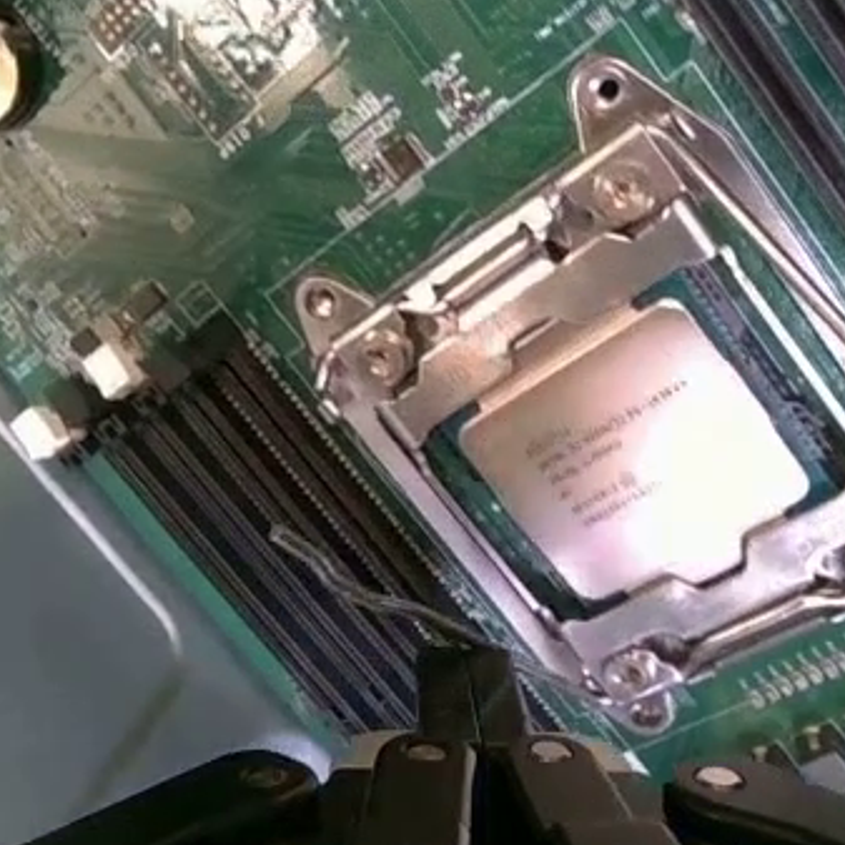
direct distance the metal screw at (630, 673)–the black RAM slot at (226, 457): 0.081 m
